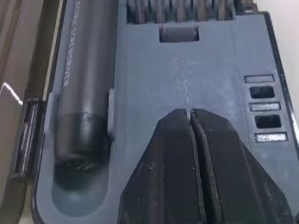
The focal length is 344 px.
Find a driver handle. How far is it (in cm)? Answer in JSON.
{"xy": [89, 33], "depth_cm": 11.7}
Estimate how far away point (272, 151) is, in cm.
10.3
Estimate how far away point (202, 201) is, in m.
0.060
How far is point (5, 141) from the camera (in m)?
0.123
